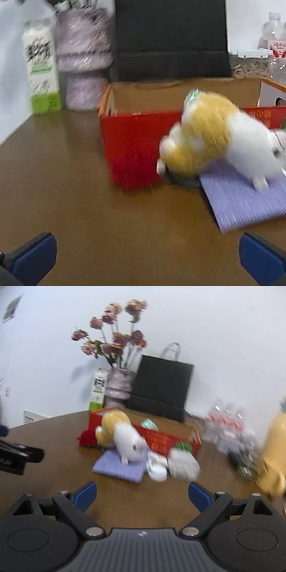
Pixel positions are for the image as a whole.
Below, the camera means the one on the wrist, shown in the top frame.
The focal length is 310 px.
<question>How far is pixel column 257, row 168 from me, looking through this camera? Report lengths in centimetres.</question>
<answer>29.7 cm.</answer>
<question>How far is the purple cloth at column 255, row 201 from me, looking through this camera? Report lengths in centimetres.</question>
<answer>29.2 cm.</answer>
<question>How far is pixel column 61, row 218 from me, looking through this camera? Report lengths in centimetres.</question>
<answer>31.5 cm.</answer>
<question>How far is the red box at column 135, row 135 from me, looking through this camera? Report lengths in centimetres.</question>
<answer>41.6 cm.</answer>
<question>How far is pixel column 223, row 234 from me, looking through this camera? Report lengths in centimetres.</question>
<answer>27.2 cm.</answer>
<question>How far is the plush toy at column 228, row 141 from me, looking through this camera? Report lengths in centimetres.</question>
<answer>29.5 cm.</answer>
